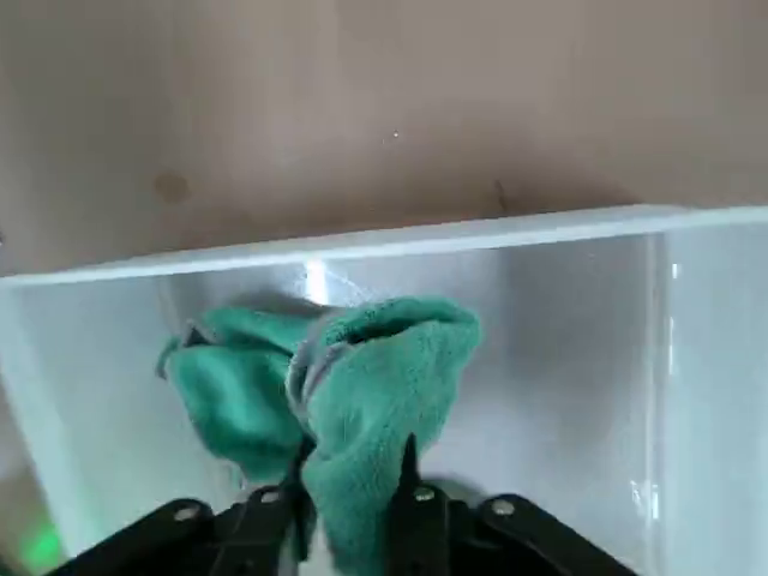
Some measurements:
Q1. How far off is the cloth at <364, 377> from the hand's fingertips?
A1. ~4.1 cm

